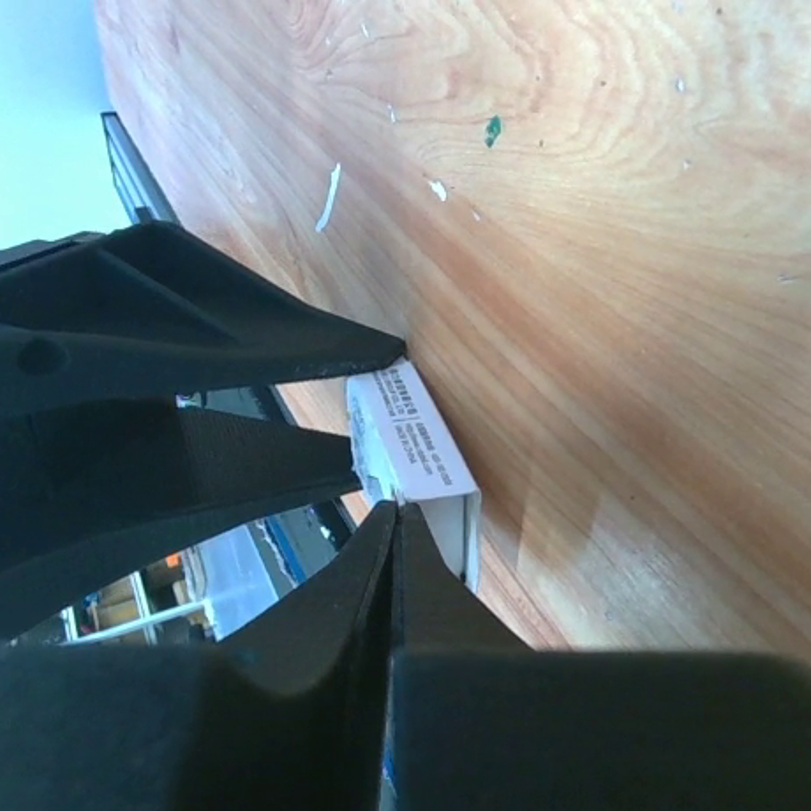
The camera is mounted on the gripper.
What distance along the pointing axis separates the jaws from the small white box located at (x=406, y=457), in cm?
1.5cm
